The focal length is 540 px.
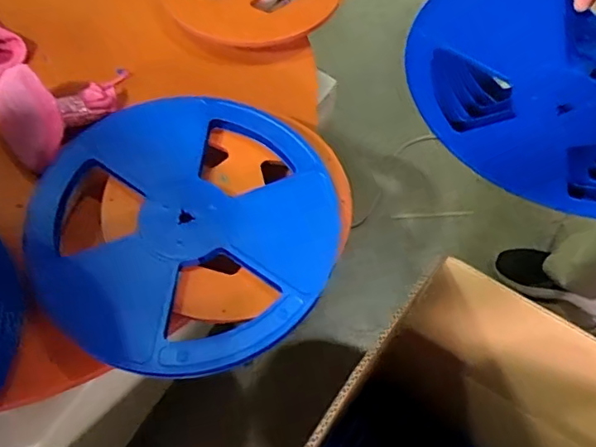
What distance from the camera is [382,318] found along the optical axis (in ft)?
3.60

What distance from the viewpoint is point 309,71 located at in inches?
30.64

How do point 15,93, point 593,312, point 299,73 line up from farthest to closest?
point 593,312
point 299,73
point 15,93

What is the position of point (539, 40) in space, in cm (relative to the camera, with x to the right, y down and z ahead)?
(21.1, -16.0, 47.2)

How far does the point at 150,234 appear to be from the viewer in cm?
56.5

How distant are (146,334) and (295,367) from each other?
56.1cm

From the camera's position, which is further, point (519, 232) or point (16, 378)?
point (519, 232)

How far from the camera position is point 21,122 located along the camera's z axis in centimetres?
61.0

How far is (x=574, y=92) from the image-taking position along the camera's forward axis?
493 mm

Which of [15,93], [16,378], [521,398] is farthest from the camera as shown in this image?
[521,398]

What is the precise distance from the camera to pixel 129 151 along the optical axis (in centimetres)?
61.9

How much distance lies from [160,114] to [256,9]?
0.24 m

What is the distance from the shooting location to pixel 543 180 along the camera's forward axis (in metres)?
0.61

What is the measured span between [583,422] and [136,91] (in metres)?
0.71

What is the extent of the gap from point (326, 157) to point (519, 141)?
21.4 cm

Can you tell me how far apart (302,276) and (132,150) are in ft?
0.81

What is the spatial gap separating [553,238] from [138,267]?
3.049 feet

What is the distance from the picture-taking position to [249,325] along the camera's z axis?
0.53 m

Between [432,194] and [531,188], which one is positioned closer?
[531,188]

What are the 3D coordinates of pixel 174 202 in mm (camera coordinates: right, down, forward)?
(-133, -23, 582)

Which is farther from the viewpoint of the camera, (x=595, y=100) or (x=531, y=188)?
(x=531, y=188)

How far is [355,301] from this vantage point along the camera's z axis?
108.6 cm

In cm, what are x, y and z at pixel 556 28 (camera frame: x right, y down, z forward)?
(21.7, -16.4, 45.4)
